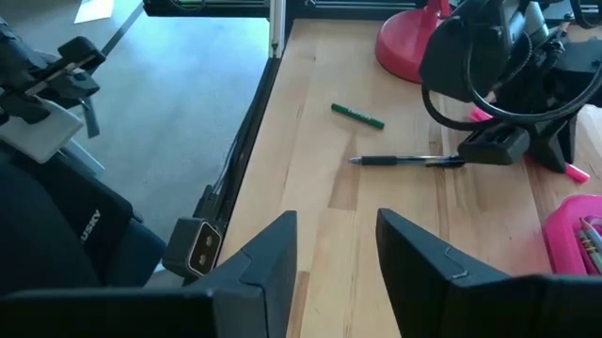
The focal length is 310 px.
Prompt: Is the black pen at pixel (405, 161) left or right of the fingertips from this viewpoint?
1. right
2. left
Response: 1. right

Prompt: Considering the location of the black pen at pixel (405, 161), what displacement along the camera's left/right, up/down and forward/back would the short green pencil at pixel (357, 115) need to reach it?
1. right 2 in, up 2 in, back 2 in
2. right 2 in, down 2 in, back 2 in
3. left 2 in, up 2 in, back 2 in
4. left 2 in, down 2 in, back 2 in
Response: 2. right 2 in, down 2 in, back 2 in

